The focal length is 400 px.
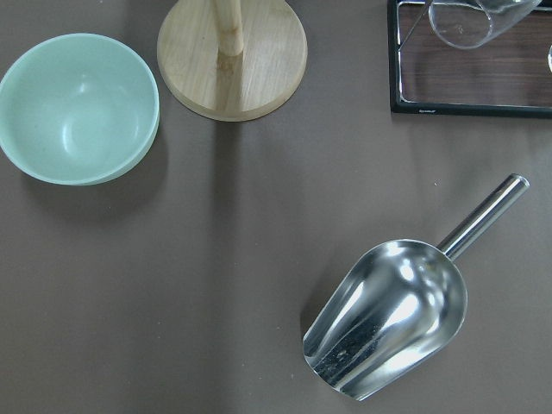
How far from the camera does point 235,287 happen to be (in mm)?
362

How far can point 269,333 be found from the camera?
0.356 metres

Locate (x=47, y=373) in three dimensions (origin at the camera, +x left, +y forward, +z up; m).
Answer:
(0.197, 0.342, -0.144)

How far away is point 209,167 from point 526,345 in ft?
1.103

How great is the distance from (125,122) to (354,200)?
22.9cm

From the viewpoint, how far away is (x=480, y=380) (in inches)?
13.98

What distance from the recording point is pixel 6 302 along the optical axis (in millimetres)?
351

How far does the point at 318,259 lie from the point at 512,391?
0.683 ft

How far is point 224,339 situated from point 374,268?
0.478 ft

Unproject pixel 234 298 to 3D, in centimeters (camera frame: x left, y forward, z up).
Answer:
(3.9, 36.0, -8.4)

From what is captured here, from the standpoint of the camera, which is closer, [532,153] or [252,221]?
[252,221]

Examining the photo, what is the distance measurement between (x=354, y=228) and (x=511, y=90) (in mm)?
220

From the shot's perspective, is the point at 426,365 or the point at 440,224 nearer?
the point at 426,365

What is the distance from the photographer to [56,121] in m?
0.367

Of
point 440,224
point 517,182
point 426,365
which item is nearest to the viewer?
point 517,182

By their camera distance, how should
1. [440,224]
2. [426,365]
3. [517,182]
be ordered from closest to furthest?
[517,182]
[426,365]
[440,224]

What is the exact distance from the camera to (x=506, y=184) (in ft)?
1.105

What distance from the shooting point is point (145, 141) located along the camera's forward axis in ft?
1.065

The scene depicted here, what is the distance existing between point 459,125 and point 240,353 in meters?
0.306

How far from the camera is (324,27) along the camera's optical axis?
416 millimetres

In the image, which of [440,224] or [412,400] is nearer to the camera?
[412,400]

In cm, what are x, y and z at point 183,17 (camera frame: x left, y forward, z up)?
(9.4, 39.9, 18.8)

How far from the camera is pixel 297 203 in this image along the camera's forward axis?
1.244 ft
